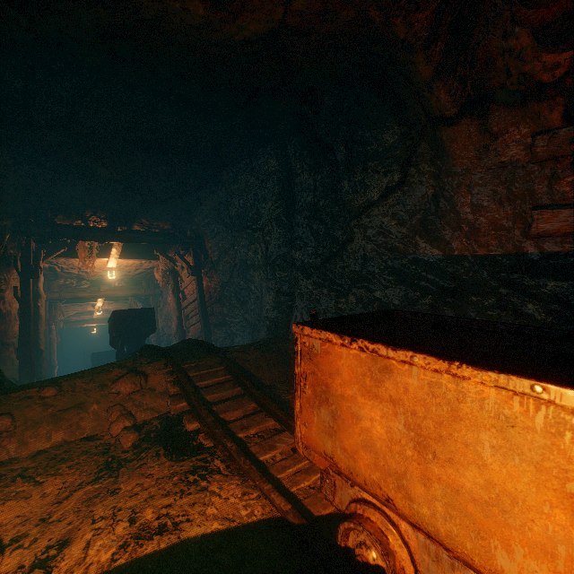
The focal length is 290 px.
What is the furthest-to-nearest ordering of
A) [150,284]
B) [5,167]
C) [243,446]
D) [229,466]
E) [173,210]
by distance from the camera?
1. [150,284]
2. [173,210]
3. [5,167]
4. [243,446]
5. [229,466]

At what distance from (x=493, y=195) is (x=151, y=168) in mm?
6634

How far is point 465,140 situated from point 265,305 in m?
4.65

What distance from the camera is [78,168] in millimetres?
6398

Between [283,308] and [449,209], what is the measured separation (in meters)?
3.57

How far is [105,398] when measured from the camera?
10.9 ft

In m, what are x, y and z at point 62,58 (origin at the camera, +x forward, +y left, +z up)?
(4.30, 3.36, 3.42)

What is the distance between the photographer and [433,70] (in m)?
3.06

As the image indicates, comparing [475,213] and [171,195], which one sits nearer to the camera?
[475,213]

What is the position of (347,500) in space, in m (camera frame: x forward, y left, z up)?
(1.71, -0.36, -1.27)

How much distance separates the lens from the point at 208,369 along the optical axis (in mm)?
4098

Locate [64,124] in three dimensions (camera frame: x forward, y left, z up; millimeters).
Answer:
(5152, 4001, 2922)

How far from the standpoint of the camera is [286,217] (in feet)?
21.0

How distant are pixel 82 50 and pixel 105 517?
5079 millimetres

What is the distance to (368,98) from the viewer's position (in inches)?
166

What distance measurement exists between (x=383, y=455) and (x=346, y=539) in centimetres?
76

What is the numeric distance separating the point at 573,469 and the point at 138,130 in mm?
6969

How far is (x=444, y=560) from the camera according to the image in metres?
1.28

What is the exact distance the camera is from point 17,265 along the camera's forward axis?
652 centimetres

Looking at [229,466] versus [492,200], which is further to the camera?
[492,200]

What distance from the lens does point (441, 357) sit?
1.00 m

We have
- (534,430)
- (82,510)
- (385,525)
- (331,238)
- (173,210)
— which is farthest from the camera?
(173,210)

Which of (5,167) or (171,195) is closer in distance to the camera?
(5,167)
